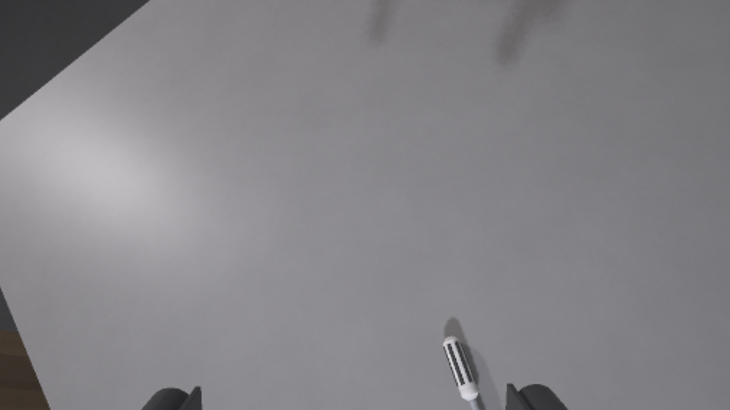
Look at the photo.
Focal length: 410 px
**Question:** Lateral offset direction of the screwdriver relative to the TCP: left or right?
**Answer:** Should be right.

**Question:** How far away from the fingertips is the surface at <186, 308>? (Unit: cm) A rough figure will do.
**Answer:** Roughly 30 cm.

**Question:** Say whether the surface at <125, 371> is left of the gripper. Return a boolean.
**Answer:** true

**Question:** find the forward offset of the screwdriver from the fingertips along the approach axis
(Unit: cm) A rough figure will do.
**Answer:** Roughly 14 cm ahead of the tips.

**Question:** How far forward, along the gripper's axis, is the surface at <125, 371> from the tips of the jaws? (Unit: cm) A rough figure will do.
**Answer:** The surface at <125, 371> is 23 cm ahead.

